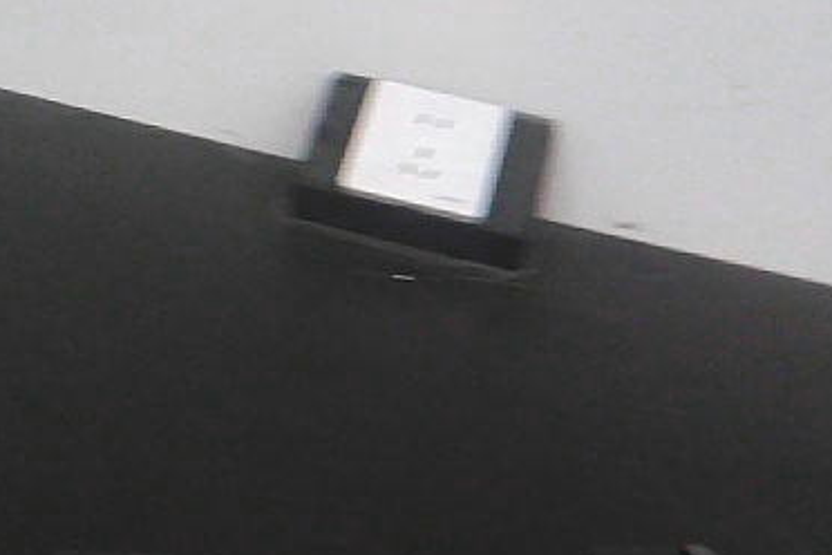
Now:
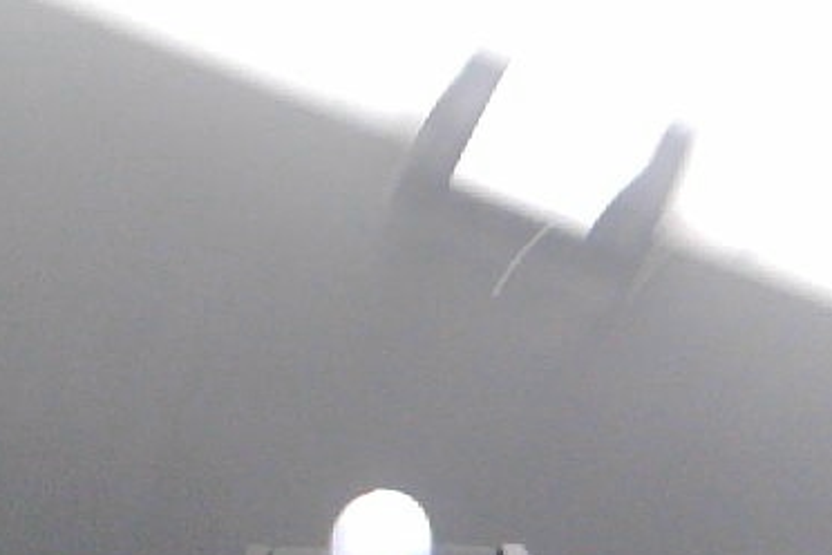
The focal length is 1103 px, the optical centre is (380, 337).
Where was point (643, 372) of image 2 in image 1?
[536, 345]
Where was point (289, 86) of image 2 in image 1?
[172, 123]
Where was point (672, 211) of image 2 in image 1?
[548, 193]
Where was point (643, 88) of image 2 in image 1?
[502, 84]
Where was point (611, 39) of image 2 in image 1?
[467, 42]
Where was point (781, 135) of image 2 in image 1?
[634, 111]
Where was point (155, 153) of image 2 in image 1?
[48, 201]
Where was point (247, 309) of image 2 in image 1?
[152, 334]
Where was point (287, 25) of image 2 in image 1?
[162, 66]
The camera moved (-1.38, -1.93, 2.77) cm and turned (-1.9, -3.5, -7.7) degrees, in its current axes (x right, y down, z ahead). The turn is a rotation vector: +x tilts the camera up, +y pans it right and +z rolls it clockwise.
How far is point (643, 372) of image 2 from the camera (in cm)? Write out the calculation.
Match in image 1: (536, 345)
Lens distortion: small
Without the rotation = (536, 345) rotated by (1.9, 3.5, 7.7) degrees = (605, 334)
Shift in x = 605 − 643 = -38 px
Pixels from centre = 605 − 380 = 225 px
Depth = (focal length × move right − pixels from centre × move ahead) ÷ shift = (1103 × (-1.38) − 225 × 2.77) ÷ (-38) = (-1522.14 − 623.25) ÷ (-38) = -2145.39 ÷ (-38) = 56.5 cm
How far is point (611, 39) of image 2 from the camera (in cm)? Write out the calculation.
Match in image 1: (467, 42)
Lens distortion: small
Without the rotation = (467, 42) rotated by (1.9, 3.5, 7.7) degrees = (578, 19)
Shift in x = 578 − 611 = -33 px
Pixels from centre = 578 − 380 = 198 px
Depth = (focal length × move right − pixels from centre × move ahead) ÷ shift = (1103 × (-1.38) − 198 × 2.77) ÷ (-33) = (-1522.14 − 548.46) ÷ (-33) = -2070.6 ÷ (-33) = 62.7 cm
